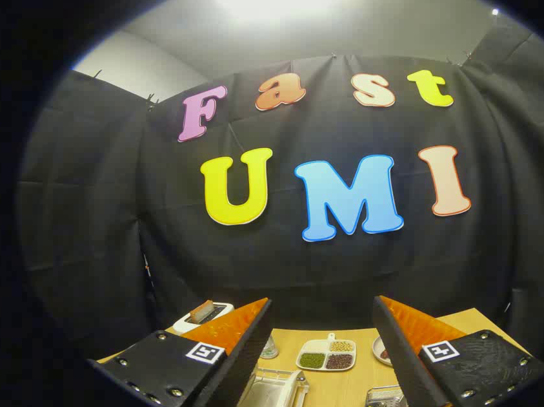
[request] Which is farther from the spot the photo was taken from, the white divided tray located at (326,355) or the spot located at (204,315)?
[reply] The spot located at (204,315).
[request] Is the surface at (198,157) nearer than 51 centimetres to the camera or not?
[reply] No.
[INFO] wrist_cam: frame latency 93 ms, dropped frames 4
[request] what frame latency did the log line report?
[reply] 93 ms
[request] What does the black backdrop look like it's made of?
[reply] Some kind of fabric
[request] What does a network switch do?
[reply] It connects devices on a local network and forwards data to the right one.
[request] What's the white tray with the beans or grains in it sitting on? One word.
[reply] Table
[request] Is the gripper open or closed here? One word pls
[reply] Open
